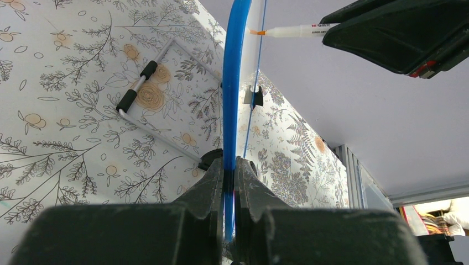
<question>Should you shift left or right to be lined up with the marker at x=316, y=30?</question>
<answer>In the photo, the marker at x=316, y=30 is found to the right of the gripper.</answer>
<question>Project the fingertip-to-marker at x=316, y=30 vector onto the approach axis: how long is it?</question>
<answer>In the pointing direction, the distance still to close between the jaws and the marker at x=316, y=30 is 10.7 cm.</answer>
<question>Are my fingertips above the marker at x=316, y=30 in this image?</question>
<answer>No.</answer>
